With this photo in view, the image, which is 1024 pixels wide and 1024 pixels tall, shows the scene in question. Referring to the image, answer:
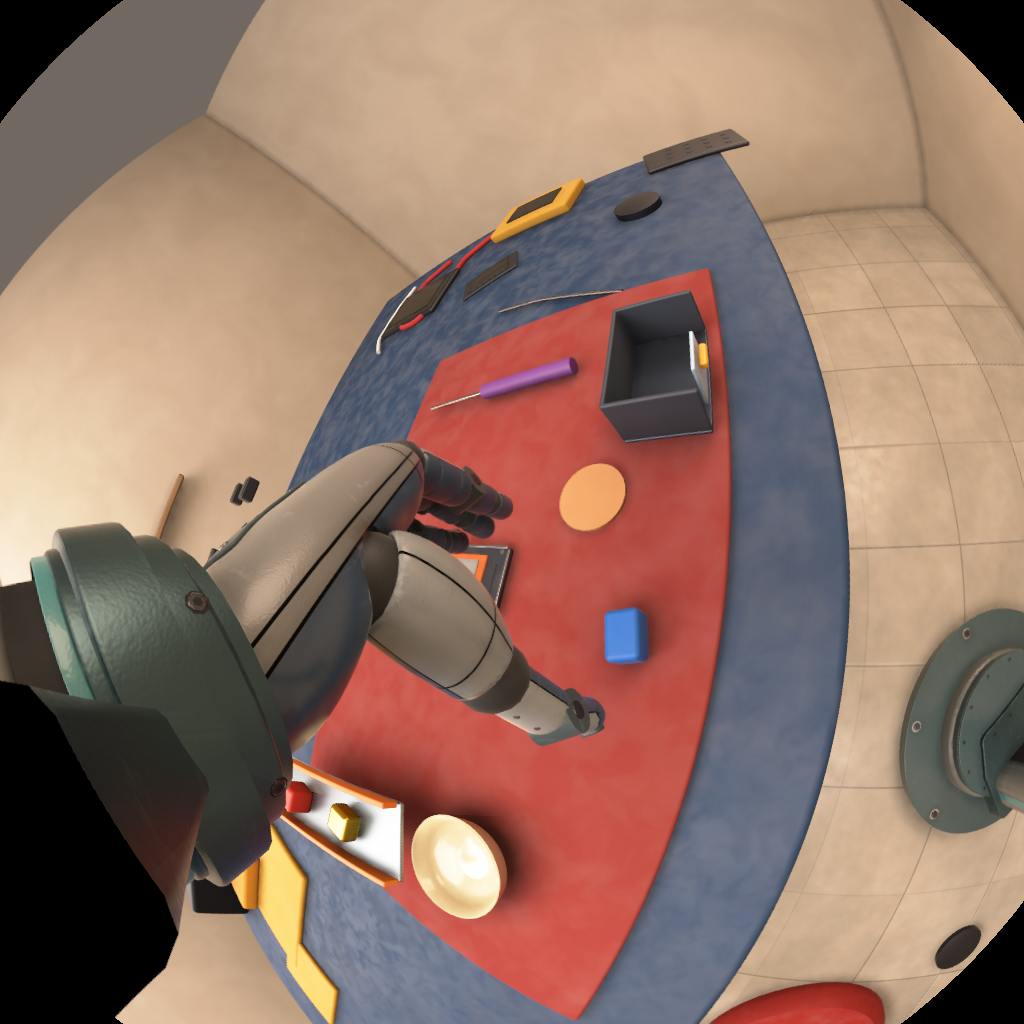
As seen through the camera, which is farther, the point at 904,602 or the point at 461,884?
the point at 904,602

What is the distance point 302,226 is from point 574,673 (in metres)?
2.550

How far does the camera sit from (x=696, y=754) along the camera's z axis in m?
0.215

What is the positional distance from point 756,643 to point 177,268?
2358 millimetres

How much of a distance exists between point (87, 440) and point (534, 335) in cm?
182.3

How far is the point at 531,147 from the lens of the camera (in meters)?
1.287

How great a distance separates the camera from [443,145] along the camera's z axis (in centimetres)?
132.4

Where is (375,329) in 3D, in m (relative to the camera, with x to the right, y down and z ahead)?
(-0.501, -0.670, 1.256)

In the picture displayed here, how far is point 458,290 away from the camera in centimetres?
88.7

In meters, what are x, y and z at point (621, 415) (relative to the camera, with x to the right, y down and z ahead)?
(0.096, -0.085, 0.325)

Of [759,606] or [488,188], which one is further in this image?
[488,188]

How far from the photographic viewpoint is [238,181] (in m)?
1.214

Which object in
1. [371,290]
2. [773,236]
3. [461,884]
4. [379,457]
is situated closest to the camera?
[379,457]

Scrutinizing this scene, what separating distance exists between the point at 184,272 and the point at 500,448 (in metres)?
2.011

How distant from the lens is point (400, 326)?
3.281 ft

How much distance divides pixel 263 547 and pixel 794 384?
0.395m

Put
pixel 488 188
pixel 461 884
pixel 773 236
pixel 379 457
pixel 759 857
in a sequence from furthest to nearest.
pixel 488 188 > pixel 773 236 > pixel 461 884 > pixel 759 857 > pixel 379 457

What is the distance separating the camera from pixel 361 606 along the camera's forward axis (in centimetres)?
7.0

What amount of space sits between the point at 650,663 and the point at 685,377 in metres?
0.271

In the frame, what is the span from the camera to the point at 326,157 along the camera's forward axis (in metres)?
1.372

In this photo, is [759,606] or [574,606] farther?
[574,606]

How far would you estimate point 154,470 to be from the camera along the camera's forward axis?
1151 mm

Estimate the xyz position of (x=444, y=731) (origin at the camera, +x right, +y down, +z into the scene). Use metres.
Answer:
(-0.070, 0.227, 0.353)
